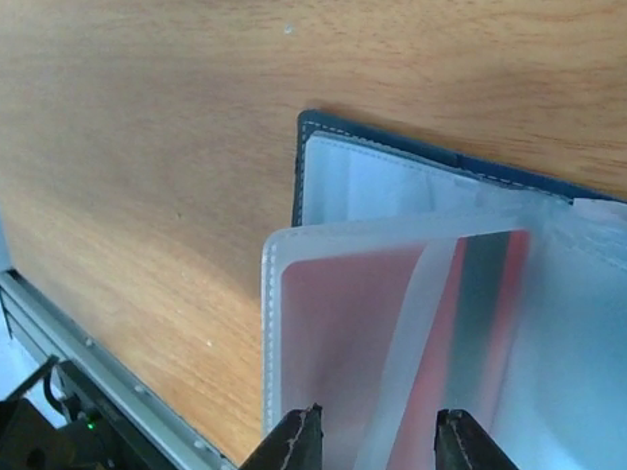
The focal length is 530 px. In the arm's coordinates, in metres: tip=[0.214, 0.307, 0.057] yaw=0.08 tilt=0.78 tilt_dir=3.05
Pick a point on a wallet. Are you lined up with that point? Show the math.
Wallet: pixel (623, 341)
Where the gripper would land if lowered straight down: (431, 401)
Error right in the picture: about 0.027 m
Error up in the picture: about 0.016 m
Picture right, in the arm's axes = (cos(yaw), sin(yaw)) = (cos(0.08), sin(0.08)) = (0.997, 0.080)
Picture up, in the arm's axes = (-sin(yaw), cos(yaw)) = (-0.080, 0.997)
Move = error right * picture right + error up * picture up = 0.027 * (0.997, 0.080) + 0.016 * (-0.080, 0.997) = (0.026, 0.018) m
Goal = tip + move = (0.214, 0.307) + (0.026, 0.018) = (0.240, 0.325) m
Length of the move = sqrt(0.026^2 + 0.018^2) = 0.032 m
Lined up (within 0.02 m)? 0.032 >= 0.02, so no
